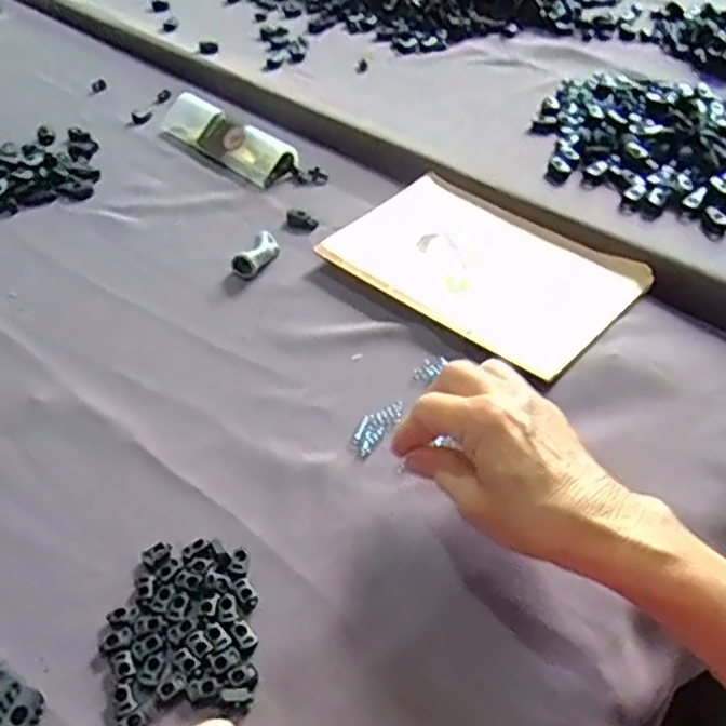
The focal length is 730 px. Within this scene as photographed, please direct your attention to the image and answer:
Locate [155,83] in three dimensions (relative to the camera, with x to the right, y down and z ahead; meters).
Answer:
(-0.228, -0.306, 0.800)

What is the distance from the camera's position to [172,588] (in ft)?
1.21

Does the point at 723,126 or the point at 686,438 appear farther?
the point at 723,126

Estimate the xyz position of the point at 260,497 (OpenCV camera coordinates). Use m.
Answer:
(-0.058, 0.076, 0.413)

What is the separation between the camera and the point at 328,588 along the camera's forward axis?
0.37 metres

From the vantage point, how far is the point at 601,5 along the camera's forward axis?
897mm

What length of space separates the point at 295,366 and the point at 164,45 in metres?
0.52

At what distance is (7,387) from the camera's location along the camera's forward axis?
0.48 m

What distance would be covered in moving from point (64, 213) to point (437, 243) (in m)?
0.32

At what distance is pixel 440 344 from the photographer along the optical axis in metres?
0.49

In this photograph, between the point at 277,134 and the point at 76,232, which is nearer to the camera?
the point at 76,232

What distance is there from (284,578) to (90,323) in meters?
0.26

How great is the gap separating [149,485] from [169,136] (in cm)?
41.9

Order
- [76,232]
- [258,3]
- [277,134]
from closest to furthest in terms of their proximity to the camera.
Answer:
[76,232] → [277,134] → [258,3]

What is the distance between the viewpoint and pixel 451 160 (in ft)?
2.12

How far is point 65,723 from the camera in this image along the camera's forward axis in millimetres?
329

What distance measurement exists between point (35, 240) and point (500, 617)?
477 mm

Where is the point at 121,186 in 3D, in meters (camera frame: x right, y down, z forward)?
(-0.218, -0.160, 0.658)

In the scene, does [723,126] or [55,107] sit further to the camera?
[55,107]

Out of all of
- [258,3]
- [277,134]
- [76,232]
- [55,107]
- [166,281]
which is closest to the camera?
[166,281]

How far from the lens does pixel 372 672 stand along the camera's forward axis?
0.34 meters

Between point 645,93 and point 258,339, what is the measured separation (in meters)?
0.44

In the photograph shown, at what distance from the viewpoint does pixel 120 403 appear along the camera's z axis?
0.47m
